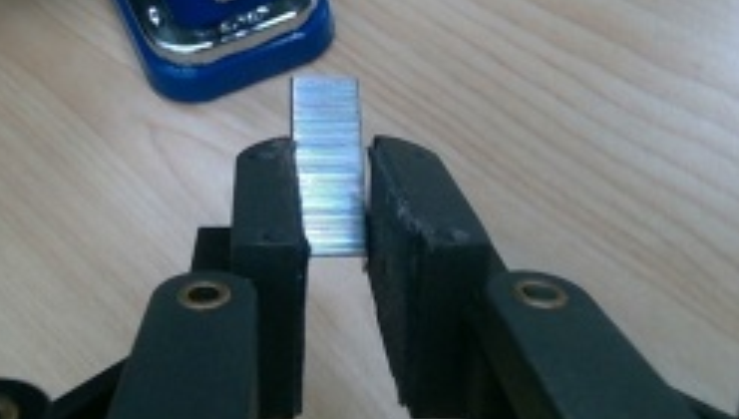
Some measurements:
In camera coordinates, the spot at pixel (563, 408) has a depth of 57 millimetres.
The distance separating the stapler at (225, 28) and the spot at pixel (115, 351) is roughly 90 millimetres.
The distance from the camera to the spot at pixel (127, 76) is 184 millimetres.
